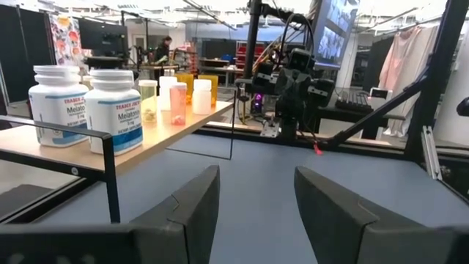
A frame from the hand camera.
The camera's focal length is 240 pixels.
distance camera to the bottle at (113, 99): 237 mm
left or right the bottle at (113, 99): left
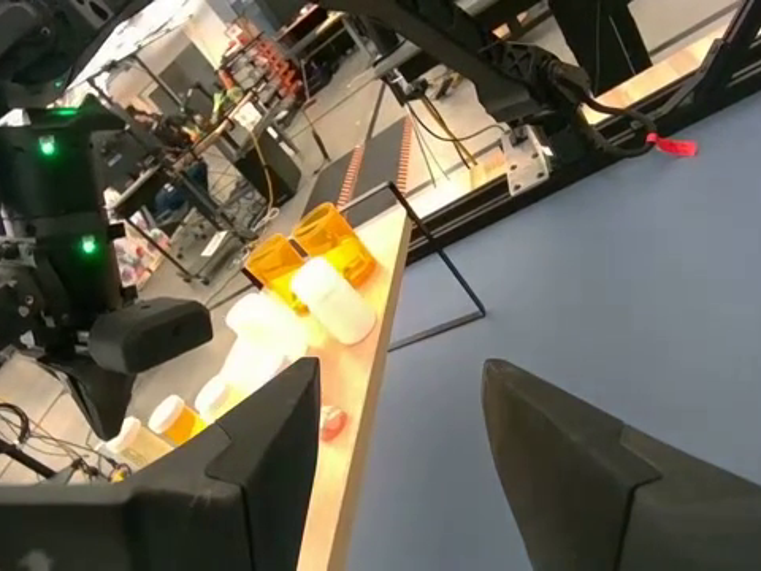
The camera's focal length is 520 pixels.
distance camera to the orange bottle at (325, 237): 420 mm
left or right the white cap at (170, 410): left
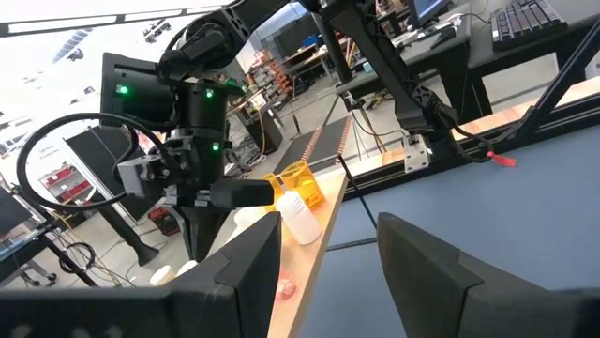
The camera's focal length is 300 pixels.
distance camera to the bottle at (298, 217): 360 mm
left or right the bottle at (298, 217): left
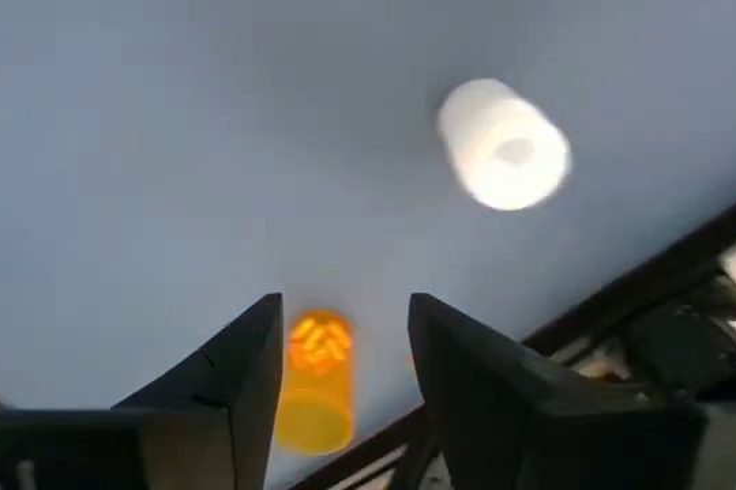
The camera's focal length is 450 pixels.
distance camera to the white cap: 144 mm
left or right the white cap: right
